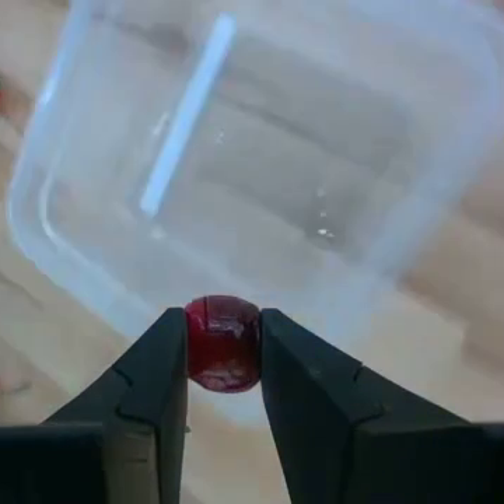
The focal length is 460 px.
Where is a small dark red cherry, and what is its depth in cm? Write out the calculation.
Pixel: (223, 343)
Edges: (221, 296), (221, 392)
Size in pixels = 392 - 296 = 96 px
Real size: about 2.2 cm
Distance from the camera = focal length * real size / size in pixels = 460 * 2.2 / 96 = 10.5 cm
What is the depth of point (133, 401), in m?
0.06
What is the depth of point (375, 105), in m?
0.21
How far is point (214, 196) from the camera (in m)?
0.25
